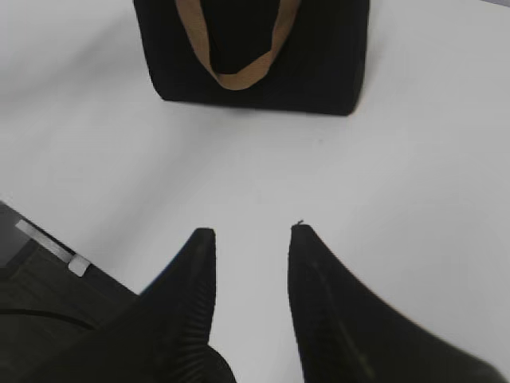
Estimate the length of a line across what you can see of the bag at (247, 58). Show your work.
True size ≈ 24.1 cm
Endpoints: (145, 58), (365, 58)
Size in pixels = 365 − 145 = 220 px
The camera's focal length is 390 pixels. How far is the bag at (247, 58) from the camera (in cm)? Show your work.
Distance = focal length × true size / size in pixels = 390 × 24.1 / 220 = 42.7 cm
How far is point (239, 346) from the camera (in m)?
0.34
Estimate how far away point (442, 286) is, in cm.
34.2
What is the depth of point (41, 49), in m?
0.59
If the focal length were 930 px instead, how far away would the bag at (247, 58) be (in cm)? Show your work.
Distance = focal length × true size / size in pixels = 930 × 24.1 / 220 = 101.9 cm
